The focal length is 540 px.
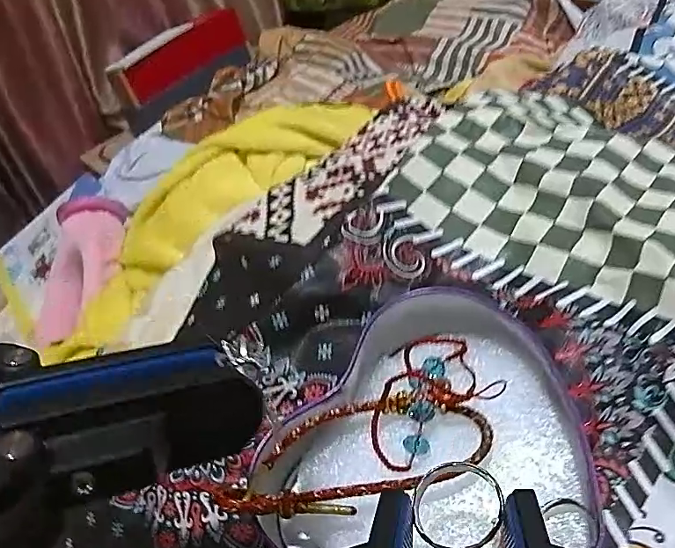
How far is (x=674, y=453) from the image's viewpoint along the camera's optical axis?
14.2 cm

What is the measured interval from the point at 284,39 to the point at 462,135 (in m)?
0.74

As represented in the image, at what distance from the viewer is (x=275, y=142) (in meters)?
0.43

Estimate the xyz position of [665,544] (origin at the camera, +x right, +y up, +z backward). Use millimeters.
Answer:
(98, -80, -127)

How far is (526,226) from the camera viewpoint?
0.733ft

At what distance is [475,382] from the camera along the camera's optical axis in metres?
0.16

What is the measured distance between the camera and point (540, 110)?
294mm

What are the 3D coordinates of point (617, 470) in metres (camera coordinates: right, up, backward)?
(0.089, -0.061, -0.149)

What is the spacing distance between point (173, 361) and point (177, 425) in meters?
0.01

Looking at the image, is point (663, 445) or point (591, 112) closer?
point (663, 445)

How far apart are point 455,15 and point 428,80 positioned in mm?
229

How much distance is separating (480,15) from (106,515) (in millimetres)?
952

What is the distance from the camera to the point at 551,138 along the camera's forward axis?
25.3 cm

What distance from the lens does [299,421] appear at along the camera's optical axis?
15.6 cm

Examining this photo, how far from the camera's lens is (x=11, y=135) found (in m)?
1.37

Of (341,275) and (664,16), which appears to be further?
(664,16)

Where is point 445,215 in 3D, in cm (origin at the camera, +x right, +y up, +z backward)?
(4.7, 2.7, -23.7)

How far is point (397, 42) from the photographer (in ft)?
3.00

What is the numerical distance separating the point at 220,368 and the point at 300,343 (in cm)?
11.3

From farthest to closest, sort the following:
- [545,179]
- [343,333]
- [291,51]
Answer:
[291,51], [545,179], [343,333]

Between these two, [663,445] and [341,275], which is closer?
[663,445]

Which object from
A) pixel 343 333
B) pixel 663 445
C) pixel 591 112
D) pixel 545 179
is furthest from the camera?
pixel 591 112

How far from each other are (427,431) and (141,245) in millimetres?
347
